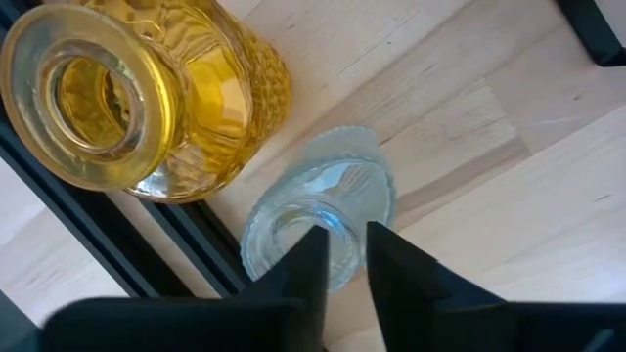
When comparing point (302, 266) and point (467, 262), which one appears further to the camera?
point (467, 262)

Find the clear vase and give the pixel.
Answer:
[318,220]

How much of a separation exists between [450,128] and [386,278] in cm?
10.3

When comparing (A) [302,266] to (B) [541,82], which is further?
(B) [541,82]

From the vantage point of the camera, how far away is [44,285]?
22.1 cm

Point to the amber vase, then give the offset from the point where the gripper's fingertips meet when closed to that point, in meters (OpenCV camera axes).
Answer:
(147, 93), offset (-0.050, -0.039, -0.035)

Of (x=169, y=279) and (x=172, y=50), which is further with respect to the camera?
(x=169, y=279)

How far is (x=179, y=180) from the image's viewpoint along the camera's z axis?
0.097 metres

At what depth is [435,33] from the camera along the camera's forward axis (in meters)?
0.145

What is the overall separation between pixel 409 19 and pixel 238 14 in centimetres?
8.2

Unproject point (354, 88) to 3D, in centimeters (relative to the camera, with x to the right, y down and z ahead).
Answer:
(1.9, -4.5, 15.7)

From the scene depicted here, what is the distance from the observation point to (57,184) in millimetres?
180

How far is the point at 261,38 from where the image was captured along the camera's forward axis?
15.5 cm

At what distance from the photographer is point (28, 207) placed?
0.203 metres

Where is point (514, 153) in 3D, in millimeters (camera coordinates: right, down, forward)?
(98, -13, 155)

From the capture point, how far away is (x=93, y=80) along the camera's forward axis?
82mm

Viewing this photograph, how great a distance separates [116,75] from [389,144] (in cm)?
12.3

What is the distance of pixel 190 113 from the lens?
0.086 meters

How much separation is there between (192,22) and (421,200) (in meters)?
0.134
